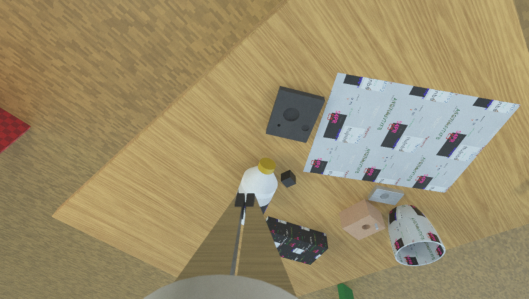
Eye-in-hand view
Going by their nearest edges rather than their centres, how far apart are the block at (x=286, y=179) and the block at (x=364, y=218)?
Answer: ~0.152 metres
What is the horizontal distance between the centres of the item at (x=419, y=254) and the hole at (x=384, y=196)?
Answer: ~0.092 metres
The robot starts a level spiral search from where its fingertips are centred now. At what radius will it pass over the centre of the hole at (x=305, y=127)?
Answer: ~0.163 metres
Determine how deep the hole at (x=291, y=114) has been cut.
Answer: ~0.006 metres
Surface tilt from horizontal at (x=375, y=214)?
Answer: ~89°
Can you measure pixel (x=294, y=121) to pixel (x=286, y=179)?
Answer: ~0.127 metres
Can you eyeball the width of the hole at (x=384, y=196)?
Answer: ~0.018 metres
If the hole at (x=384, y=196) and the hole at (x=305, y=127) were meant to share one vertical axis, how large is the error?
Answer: ~0.243 metres
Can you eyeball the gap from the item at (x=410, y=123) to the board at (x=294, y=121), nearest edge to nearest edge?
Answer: ~0.008 metres
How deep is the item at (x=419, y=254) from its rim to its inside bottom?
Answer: ~0.092 metres
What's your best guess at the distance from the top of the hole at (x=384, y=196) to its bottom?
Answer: ~0.006 metres
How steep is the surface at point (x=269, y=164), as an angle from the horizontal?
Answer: ~90°
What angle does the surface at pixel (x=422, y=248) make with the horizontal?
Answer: ~86°
